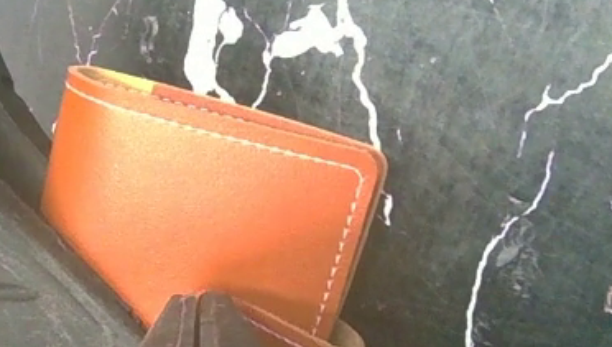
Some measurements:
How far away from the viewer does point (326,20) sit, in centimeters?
The distance between the lens and point (326,20) is 16.9 cm.
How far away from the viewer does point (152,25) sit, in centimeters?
The distance between the lens and point (152,25) is 19.9 cm.
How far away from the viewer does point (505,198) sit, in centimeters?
The distance between the lens and point (505,198) is 14.9 cm.
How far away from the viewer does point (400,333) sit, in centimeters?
The distance between the lens and point (400,333) is 16.3 cm.
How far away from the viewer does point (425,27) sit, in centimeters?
The distance between the lens and point (425,27) is 15.6 cm.
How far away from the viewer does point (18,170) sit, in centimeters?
The distance between the lens and point (18,170) is 16.8 cm.
